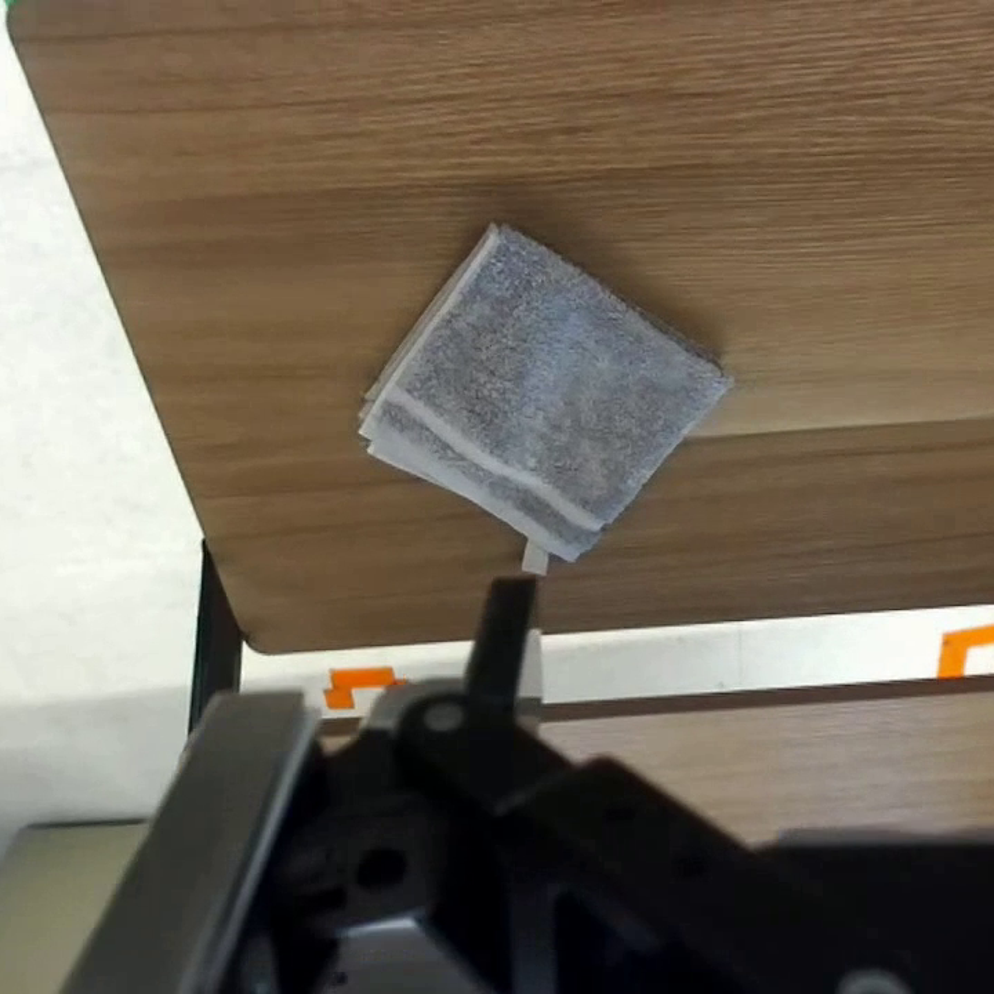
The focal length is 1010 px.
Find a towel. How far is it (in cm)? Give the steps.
Pixel: (550, 394)
Endpoints: (421, 318), (644, 483)
Size in pixels = √((644 - 421)² + (483 - 318)²) = 277 px
Real size ≈ 16.2 cm
Distance = focal length × real size / size in pixels = 1010 × 16.2 / 277 = 59.1 cm
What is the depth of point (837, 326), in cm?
59.6
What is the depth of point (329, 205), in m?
0.554
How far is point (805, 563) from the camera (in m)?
0.695
